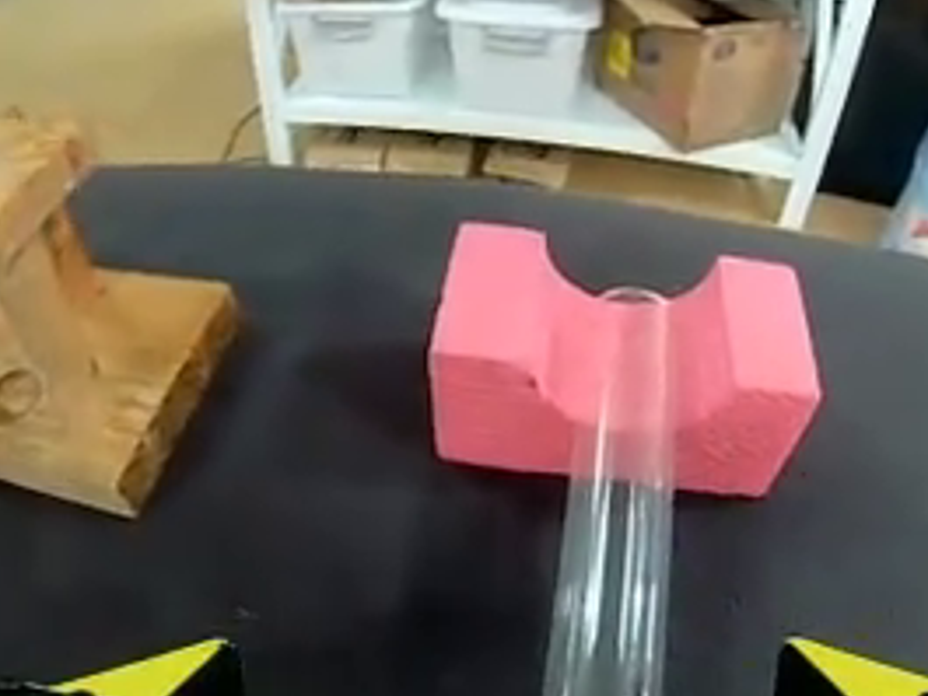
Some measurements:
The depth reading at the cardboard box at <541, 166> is 150.0 cm.
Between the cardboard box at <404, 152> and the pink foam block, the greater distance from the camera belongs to the cardboard box.
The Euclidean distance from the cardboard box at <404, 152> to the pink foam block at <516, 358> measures 149.2 cm.
